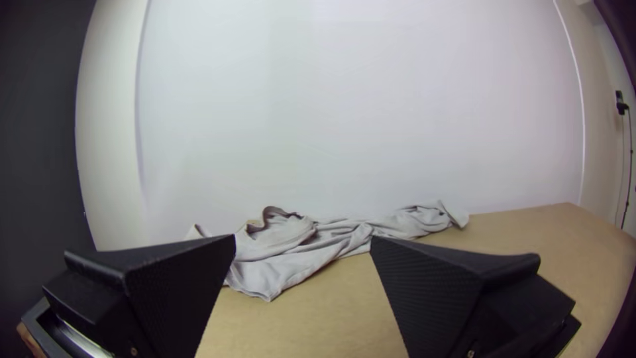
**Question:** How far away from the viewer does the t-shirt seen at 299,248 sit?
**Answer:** 41.7 cm

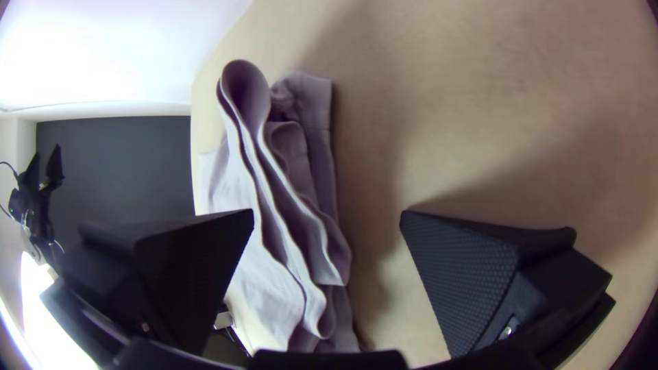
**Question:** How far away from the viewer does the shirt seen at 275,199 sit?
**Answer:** 12.0 cm

